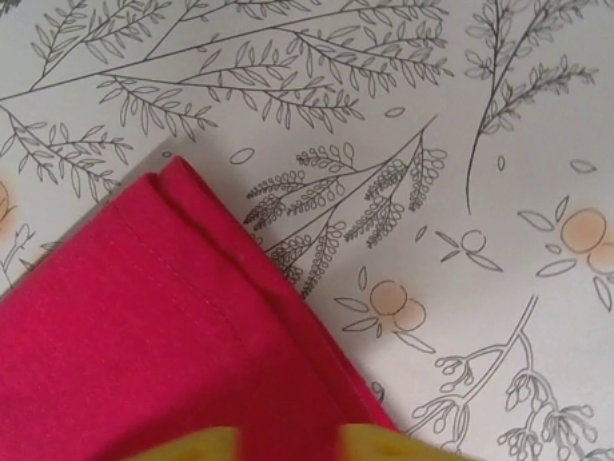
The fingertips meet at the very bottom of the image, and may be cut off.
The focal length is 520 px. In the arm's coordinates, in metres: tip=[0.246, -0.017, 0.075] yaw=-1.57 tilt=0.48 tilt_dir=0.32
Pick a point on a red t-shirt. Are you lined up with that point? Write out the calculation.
Red t-shirt: at (122, 345)
Spot straight below the gripper: (320, 379)
Offset right in the image: about -0.059 m
Offset up in the image: about 0.009 m
Image right, in the arm's axes = (cos(yaw), sin(yaw)) = (cos(-1.57), sin(-1.57)) = (0.001, -1.000)
Image up, in the arm's axes = (-sin(yaw), cos(yaw)) = (1.000, 0.001)
Move = offset right * image right + offset up * image up = -0.059 * (0.001, -1.000) + 0.009 * (1.000, 0.001) = (0.009, 0.059) m
Goal = tip + move = (0.246, -0.017) + (0.009, 0.059) = (0.255, 0.042) m
Length of the move = sqrt(0.009^2 + 0.059^2) = 0.060 m
Lined up (within 0.02 m)? 0.060 >= 0.02, so no
